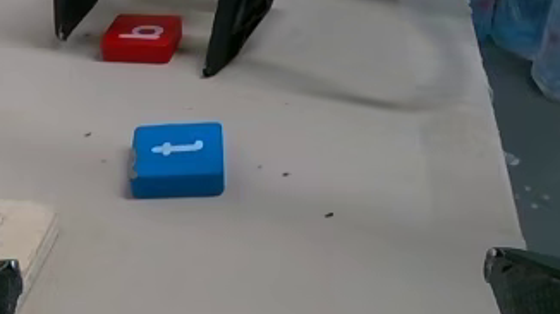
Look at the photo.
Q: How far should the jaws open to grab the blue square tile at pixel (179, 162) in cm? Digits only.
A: 3
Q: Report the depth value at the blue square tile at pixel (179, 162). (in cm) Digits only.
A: 22
